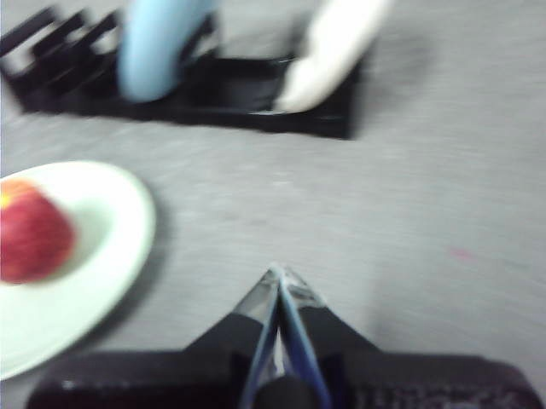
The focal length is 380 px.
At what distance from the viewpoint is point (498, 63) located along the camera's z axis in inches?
17.63

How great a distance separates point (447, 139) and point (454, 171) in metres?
0.045

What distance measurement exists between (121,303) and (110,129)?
0.222 m

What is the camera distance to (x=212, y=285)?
28.8 cm

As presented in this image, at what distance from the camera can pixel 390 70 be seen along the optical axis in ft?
1.505

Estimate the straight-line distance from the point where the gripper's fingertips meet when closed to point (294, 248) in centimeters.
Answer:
17.1

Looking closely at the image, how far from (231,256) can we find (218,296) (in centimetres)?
3.6

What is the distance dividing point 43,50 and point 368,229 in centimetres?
39.5

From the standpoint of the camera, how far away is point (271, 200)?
339 mm

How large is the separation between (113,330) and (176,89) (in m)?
0.251

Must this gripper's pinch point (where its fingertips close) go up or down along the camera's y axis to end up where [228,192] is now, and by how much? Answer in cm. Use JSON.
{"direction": "up", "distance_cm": 3.6}

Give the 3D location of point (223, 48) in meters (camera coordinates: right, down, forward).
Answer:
(-0.077, -0.215, 0.534)

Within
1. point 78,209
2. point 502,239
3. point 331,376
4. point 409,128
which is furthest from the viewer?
point 409,128

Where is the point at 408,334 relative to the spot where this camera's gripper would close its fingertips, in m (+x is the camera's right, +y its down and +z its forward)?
(0.084, 0.060, 0.118)

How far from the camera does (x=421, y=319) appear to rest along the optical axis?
10.12 inches

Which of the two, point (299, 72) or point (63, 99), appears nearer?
point (299, 72)

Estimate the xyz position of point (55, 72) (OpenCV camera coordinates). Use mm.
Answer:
(-261, -152, 450)

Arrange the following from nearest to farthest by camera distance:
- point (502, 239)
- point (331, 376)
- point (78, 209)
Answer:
point (331, 376) → point (502, 239) → point (78, 209)

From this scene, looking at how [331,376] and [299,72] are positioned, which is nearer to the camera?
[331,376]

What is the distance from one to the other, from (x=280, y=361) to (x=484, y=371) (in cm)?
15.4

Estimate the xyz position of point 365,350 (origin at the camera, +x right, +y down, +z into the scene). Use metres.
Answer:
(0.018, 0.031, 0.080)

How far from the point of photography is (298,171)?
0.360 m

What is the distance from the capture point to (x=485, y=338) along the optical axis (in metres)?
0.246

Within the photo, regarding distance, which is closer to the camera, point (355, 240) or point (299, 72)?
point (355, 240)

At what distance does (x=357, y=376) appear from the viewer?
0.177 feet

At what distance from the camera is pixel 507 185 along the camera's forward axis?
327 mm

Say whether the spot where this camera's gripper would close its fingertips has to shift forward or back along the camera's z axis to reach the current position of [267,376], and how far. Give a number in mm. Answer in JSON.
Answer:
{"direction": "back", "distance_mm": 31}
